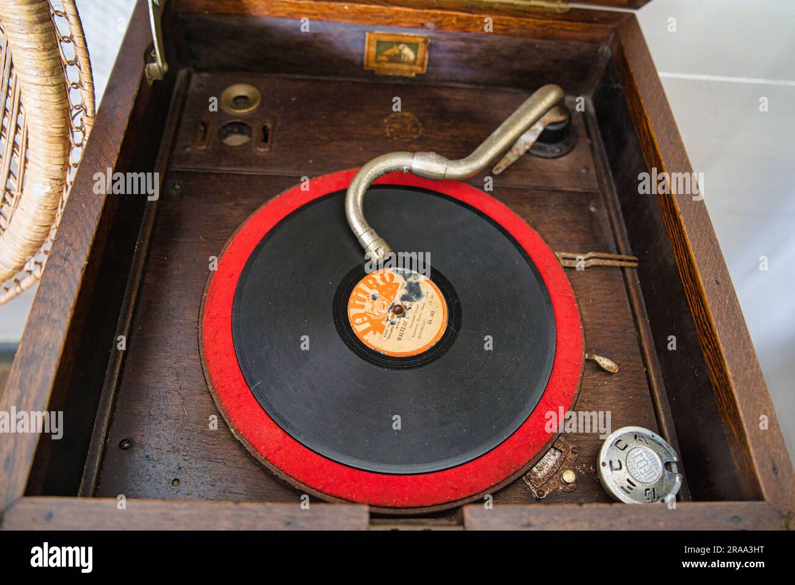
What's the range from the camera to the curved metal tonearm at x=442, y=164? Use meters. A rough figure will do.
0.70 metres
Quick check: width of the embossed metal cap? Use meters. A rough figure will do.
0.07 metres
Width across the red felt turntable mat, please. Use meters. A rough figure will do.
0.28 metres
Planning a pinch grasp on the orange record label at x=397, y=312: how wide is it? Use meters. A rough figure will do.
0.08 metres
Taking depth into account, what's the distance between the curved metal tonearm at x=442, y=164 and the embossed metal cap at x=638, y=466? Use meters. A rough figure will do.
0.29 metres
